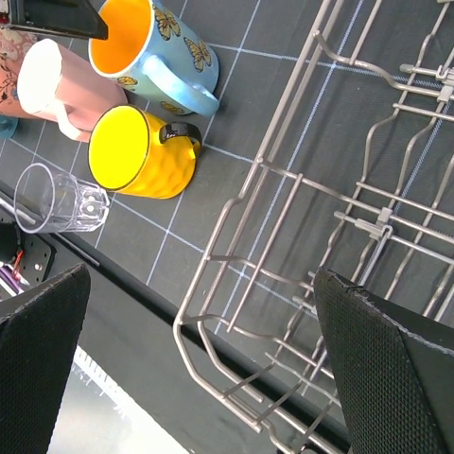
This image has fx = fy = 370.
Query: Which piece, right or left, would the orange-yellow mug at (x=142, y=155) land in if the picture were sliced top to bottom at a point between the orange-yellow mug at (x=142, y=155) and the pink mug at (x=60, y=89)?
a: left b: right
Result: b
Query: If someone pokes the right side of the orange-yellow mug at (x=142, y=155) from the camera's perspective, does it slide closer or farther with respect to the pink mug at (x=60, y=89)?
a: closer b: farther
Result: a
